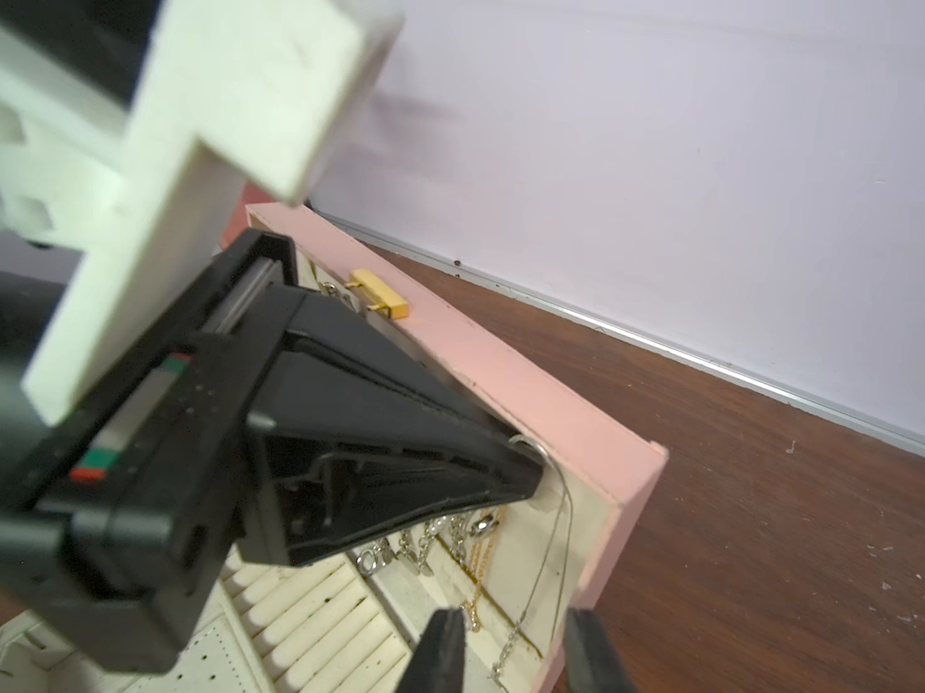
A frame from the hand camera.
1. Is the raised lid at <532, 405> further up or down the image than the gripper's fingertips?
up
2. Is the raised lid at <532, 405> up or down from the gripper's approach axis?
up
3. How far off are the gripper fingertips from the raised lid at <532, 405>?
56 mm
